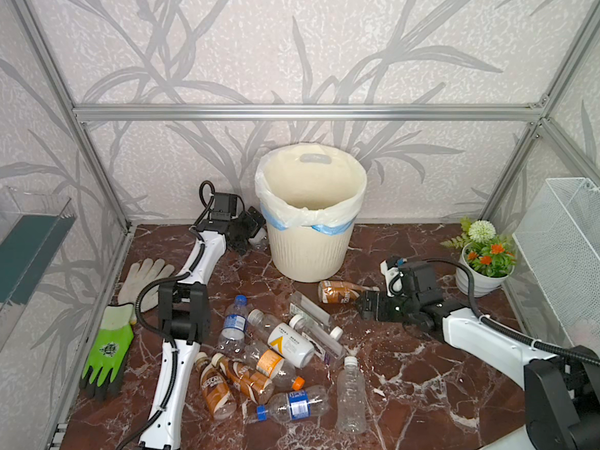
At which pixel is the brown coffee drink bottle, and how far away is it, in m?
(330, 291), 1.001 m
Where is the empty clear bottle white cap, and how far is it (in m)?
(351, 374), 0.891 m
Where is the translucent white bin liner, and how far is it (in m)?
(327, 184), 1.067 m
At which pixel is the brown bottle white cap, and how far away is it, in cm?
(216, 387), 84.2 cm
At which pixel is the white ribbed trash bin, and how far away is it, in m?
(310, 207), 0.857 m
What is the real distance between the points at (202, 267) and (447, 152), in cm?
78.8
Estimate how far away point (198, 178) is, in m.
1.159
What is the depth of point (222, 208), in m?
0.963
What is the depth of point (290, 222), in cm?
87.7
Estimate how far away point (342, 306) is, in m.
1.039
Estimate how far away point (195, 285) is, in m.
0.749
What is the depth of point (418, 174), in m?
1.159
